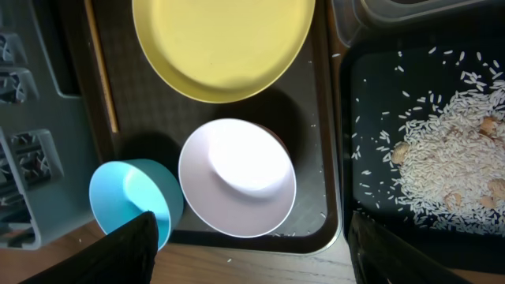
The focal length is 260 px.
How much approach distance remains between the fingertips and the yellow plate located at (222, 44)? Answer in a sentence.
The remaining forward travel before the fingers are even with the yellow plate is 20.6 cm.

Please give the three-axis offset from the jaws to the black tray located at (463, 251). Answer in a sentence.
The displacement from the fingertips to the black tray located at (463, 251) in the end-effector frame is 19.4 cm right, 11.6 cm down and 9.8 cm forward.

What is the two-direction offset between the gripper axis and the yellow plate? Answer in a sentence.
Lining the jaws up with the yellow plate requires a translation of 3.0 cm left and 5.2 cm up.

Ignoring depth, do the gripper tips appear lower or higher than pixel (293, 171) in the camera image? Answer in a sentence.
In the camera image, the gripper tips appear lower than pixel (293, 171).

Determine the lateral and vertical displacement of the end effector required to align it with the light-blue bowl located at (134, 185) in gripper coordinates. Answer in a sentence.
The alignment correction needed for the light-blue bowl located at (134, 185) in the gripper frame is 15.9 cm left and 12.8 cm down.

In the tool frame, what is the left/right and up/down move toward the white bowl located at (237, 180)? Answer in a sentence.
Aligning the claw with the white bowl located at (237, 180) in the tool frame takes 1.5 cm left and 9.1 cm down.

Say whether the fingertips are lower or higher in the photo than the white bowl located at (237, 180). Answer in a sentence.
In the photo, the fingertips appear lower than the white bowl located at (237, 180).

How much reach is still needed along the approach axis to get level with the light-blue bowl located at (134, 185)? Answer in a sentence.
Counting only the direction the gripper points, the light-blue bowl located at (134, 185) is ahead of the jaw tips by 21.7 cm.

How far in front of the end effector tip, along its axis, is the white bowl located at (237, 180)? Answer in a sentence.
Ignoring sideways offset, the white bowl located at (237, 180) is ahead of the fingertips along the tool axis by 17.6 cm.

